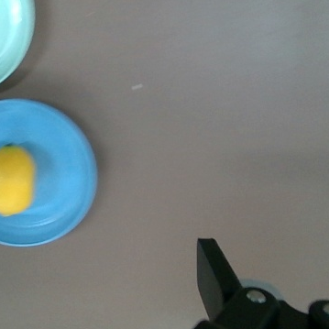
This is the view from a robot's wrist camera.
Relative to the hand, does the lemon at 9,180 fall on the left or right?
left
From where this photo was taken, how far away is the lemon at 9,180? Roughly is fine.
17 in
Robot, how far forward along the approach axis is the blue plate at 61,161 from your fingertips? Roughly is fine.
12 in
